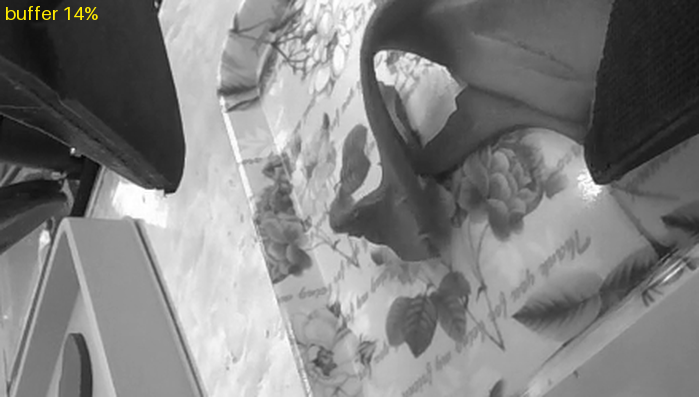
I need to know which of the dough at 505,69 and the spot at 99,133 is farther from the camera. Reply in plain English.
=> The dough at 505,69 is further.
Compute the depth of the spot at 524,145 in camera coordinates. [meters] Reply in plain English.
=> Maybe 0.172 metres.
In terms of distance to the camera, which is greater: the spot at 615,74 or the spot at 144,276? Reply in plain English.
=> The spot at 144,276 sits farther back.
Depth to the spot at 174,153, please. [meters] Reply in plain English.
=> 0.152 metres from the camera.
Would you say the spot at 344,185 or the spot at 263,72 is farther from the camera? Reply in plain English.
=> Farther: the spot at 263,72
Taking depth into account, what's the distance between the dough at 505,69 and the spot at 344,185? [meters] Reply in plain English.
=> Estimated: 0.083 metres.
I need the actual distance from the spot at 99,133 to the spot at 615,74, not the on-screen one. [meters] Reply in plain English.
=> They're about 0.091 metres apart.
